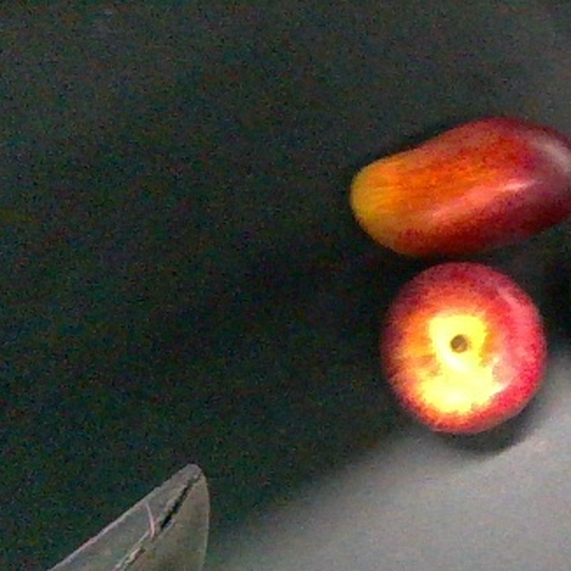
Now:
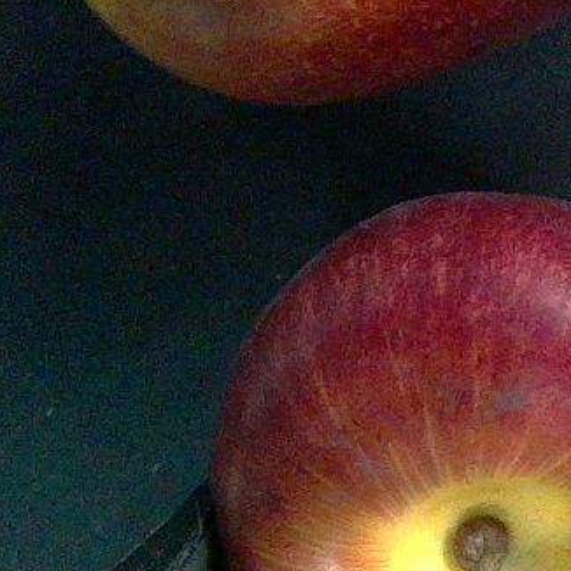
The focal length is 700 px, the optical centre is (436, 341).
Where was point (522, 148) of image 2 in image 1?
hidden
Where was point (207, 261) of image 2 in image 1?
[352, 317]
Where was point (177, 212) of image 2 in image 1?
[343, 296]
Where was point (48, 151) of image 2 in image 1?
[292, 267]
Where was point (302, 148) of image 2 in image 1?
[400, 277]
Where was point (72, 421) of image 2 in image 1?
[276, 379]
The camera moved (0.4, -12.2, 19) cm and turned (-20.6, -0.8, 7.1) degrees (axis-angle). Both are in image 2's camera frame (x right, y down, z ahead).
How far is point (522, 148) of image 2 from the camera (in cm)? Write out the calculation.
Match in image 1: hidden, so can't triangulate
Estimated depth ≈ 15.1 cm
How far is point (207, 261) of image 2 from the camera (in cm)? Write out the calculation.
Match in image 1: (352, 317)
Lens distortion: small
Corrected for the turn = (352, 317) rotated by (20.6, 0.8, -7.1) degrees = (337, 62)
Parallax in y = 62 − 261 = -199 px
Pixels from centre = 62 − 341 = -279 px
Depth = (focal length × move down − pixels from centre × move ahead) / parallax = (700 × (-12.2) − (-279) × 19) / (-199) = (-8540 − (-5301)) / (-199) = -3239 / (-199) = 16.3 cm
